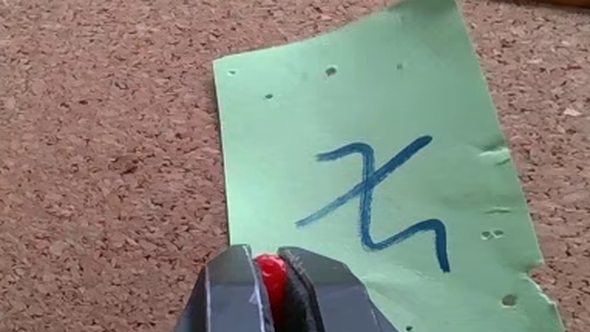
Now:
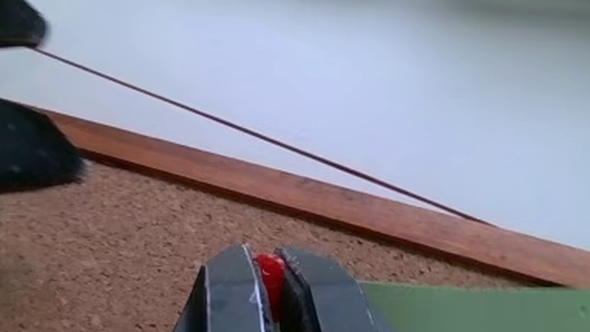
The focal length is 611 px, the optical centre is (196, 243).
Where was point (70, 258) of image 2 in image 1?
out of view
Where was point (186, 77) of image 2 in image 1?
out of view
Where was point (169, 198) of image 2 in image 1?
out of view
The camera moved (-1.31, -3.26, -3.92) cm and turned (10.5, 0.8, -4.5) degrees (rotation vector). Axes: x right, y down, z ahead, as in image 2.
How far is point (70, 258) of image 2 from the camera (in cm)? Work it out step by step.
Match in image 1: out of view, so can't triangulate
Estimated depth ~ 20.1 cm
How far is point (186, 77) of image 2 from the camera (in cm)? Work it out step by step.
Match in image 1: out of view, so can't triangulate
Estimated depth ~ 28.7 cm
